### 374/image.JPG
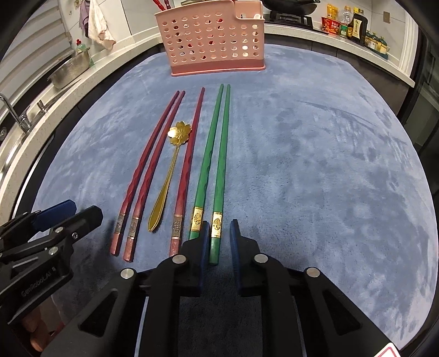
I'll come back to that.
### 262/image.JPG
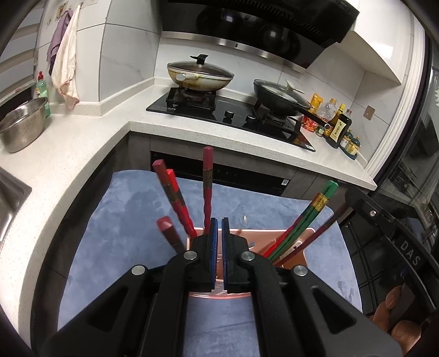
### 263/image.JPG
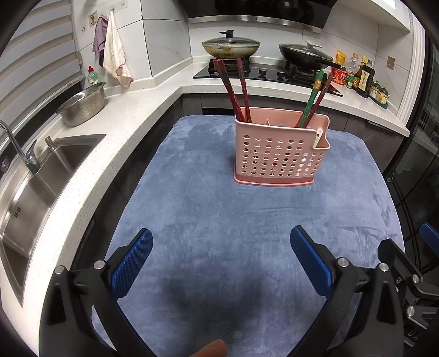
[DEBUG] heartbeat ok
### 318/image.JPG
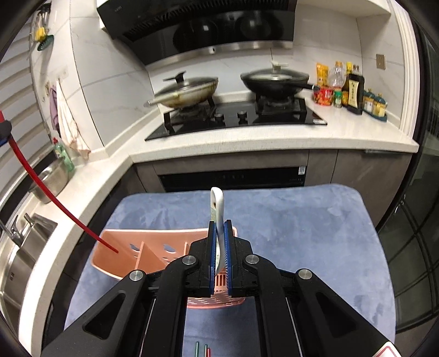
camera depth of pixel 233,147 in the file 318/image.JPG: 542 mm.
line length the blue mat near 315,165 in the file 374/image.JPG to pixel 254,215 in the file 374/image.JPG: 78 mm.
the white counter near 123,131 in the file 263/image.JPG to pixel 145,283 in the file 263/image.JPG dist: 394 mm.
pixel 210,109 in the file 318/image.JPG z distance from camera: 802 mm.
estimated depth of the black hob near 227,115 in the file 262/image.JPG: 658 mm.
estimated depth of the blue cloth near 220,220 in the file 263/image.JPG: 307 mm.
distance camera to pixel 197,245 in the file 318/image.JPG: 93 mm.
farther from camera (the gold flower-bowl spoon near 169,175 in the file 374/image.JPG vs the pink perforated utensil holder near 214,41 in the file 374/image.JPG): The pink perforated utensil holder.
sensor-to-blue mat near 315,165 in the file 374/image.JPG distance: 143 mm.
